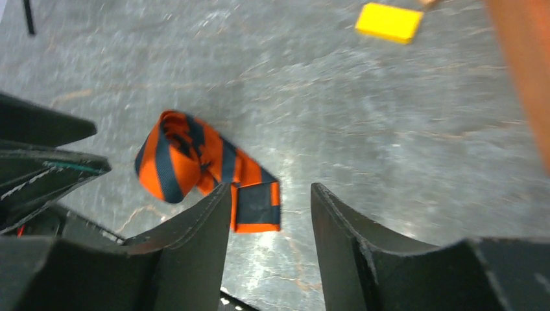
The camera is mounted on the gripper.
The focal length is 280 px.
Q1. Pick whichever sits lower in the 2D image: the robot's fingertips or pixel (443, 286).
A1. Pixel (443, 286) is lower in the 2D image.

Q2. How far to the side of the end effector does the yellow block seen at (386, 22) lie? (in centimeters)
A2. Measured sideways from the fingers, the position of the yellow block seen at (386, 22) is 10.6 cm right.

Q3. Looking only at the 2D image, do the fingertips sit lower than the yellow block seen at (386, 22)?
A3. Yes.

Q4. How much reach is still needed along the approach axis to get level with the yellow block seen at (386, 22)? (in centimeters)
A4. To be level with the yellow block seen at (386, 22), the gripper must still advance 17.6 cm.

